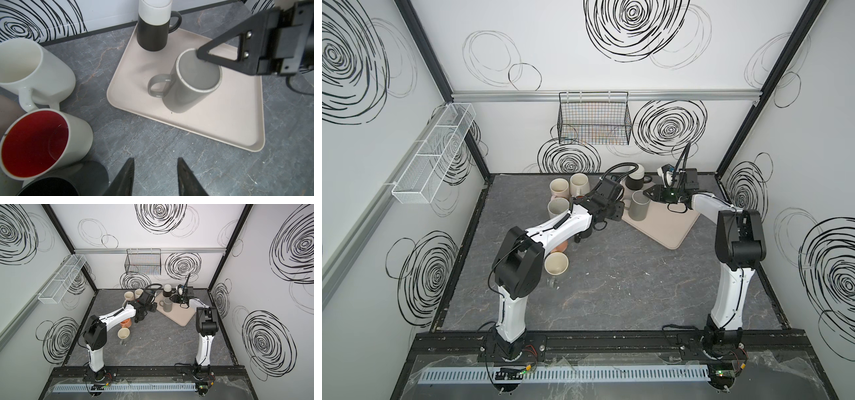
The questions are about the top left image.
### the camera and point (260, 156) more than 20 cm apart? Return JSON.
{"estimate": true}

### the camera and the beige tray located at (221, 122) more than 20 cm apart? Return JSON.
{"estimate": true}

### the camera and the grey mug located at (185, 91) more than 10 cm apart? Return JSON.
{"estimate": true}

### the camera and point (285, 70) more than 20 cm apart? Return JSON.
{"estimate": false}

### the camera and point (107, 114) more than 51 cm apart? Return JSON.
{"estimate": false}

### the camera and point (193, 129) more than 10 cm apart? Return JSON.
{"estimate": true}

